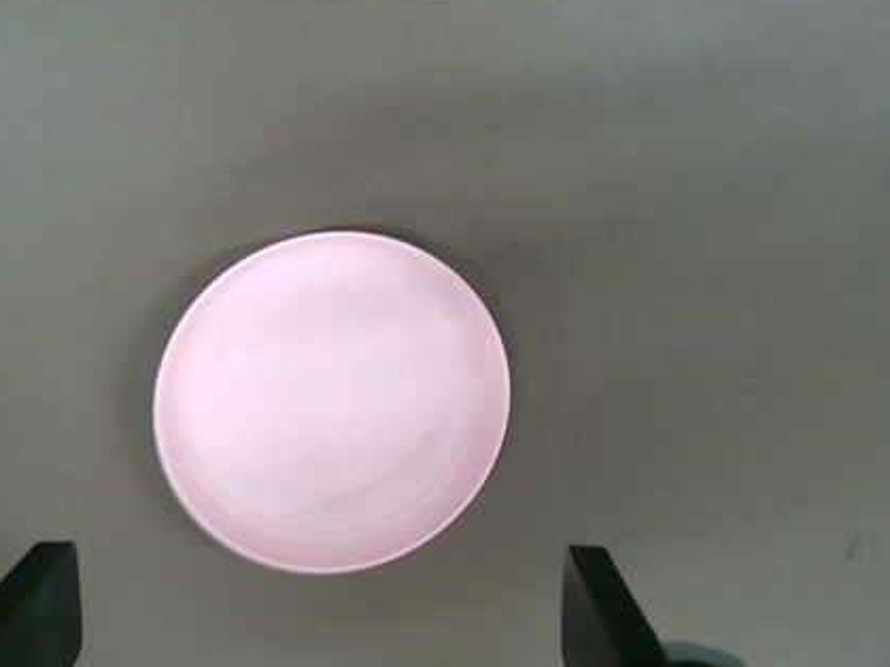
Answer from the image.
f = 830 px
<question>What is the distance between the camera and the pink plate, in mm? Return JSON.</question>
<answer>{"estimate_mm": 478}</answer>
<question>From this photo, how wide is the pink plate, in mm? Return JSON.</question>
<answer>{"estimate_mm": 200}</answer>
